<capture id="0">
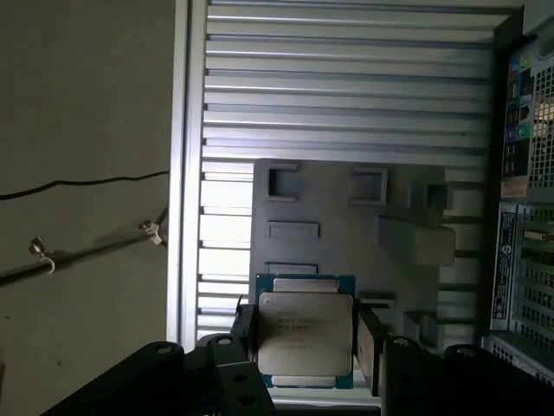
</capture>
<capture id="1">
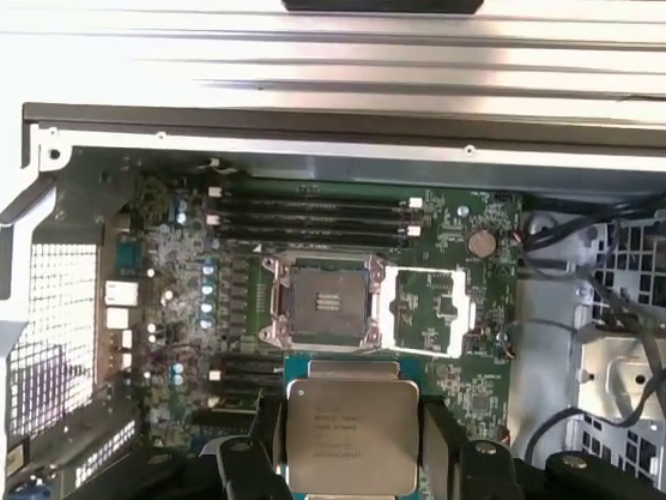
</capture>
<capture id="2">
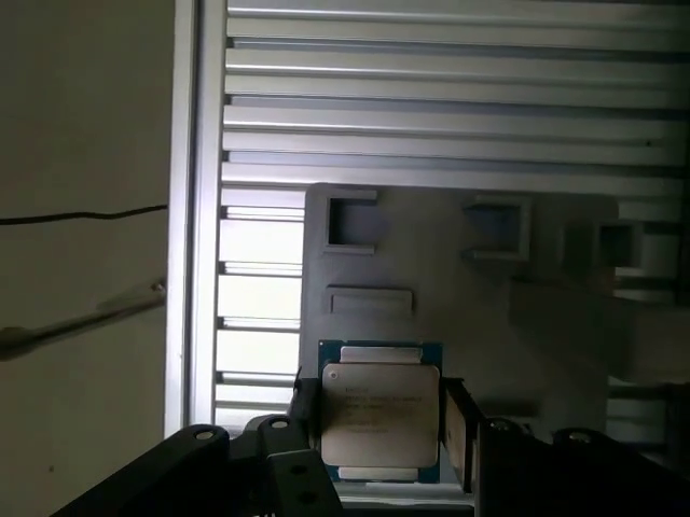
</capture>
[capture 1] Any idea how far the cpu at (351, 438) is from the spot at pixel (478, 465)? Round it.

Roughly 0.06 m.

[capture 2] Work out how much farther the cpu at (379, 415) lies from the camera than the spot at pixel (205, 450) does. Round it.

Roughly 0.06 m.

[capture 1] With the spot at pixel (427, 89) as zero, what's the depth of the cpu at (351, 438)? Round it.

Roughly -0.23 m.

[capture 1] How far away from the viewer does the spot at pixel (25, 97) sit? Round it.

Roughly 0.21 m.

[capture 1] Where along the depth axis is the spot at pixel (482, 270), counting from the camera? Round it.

Roughly 0.37 m.

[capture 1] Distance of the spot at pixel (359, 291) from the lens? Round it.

Roughly 0.36 m.

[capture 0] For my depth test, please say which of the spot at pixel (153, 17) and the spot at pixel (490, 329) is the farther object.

The spot at pixel (153, 17).

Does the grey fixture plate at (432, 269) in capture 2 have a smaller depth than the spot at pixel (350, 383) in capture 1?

No.

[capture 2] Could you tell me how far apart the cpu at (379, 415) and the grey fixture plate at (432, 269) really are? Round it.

Roughly 0.16 m.

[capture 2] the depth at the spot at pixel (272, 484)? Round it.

Roughly 0.09 m.

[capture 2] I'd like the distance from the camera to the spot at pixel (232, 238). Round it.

Roughly 0.30 m.

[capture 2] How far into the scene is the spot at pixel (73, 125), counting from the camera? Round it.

Roughly 1.13 m.

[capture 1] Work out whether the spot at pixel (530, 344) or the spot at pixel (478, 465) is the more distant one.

The spot at pixel (530, 344).

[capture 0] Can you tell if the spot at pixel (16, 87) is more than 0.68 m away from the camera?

Yes.

